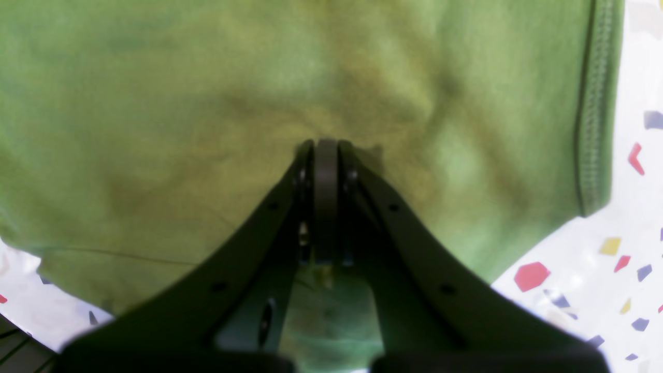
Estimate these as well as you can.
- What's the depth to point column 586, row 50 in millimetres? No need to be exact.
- Roughly 89 mm.
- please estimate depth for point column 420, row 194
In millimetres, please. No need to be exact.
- About 109 mm from the camera.
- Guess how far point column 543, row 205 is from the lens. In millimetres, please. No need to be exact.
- Roughly 104 mm from the viewpoint.
